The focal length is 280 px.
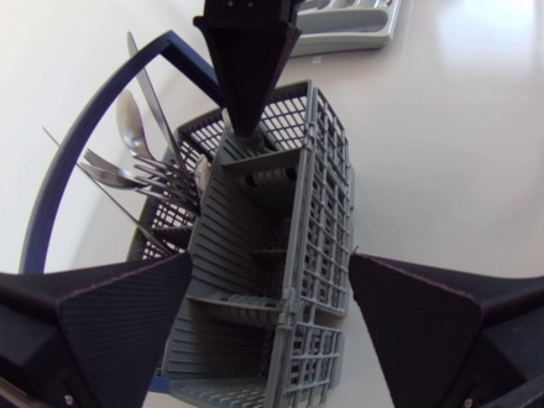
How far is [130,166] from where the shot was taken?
57.1cm

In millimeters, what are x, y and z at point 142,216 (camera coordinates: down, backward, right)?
(12, -221, -109)

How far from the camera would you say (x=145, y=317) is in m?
0.07

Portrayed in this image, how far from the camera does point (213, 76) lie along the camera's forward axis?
190 millimetres

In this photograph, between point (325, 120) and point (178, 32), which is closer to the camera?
point (325, 120)

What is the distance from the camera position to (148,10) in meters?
0.63

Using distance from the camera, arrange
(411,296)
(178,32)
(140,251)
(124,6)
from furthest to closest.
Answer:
(178,32) → (124,6) → (140,251) → (411,296)

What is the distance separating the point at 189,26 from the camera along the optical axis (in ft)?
2.50

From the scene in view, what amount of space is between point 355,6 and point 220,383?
51.6 cm

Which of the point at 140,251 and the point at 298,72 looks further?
the point at 298,72

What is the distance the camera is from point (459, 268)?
0.18 metres

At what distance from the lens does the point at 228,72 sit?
0.435ft

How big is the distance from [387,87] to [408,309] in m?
0.31

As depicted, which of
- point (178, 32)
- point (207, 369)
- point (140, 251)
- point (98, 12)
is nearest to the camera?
point (207, 369)

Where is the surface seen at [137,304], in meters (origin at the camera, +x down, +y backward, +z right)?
(0.027, -0.064, -0.035)

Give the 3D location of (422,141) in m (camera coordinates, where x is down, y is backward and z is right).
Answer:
(-0.061, -0.250, 0.152)

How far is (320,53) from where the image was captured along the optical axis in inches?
15.99

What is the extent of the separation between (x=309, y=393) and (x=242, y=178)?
0.16 metres

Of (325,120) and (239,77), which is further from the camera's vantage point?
(325,120)

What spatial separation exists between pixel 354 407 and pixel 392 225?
0.523ft

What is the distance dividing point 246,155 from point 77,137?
13.5cm

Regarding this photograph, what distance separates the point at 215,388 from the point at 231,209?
13.3 cm

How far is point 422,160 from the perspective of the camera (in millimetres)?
243
